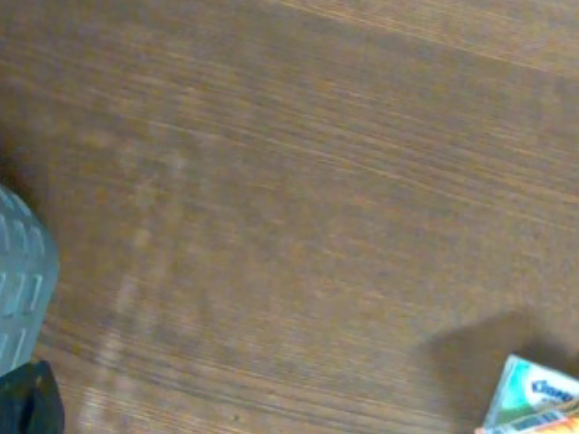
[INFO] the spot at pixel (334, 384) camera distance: 37.7 centimetres
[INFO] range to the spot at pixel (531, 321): 36.9 centimetres
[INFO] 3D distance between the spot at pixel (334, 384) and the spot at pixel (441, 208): 13.4 centimetres
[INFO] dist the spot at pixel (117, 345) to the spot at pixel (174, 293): 4.9 centimetres
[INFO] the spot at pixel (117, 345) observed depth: 39.5 centimetres
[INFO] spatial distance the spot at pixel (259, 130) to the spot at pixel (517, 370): 22.9 centimetres
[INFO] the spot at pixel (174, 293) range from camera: 39.5 centimetres
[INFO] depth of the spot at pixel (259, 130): 40.5 centimetres
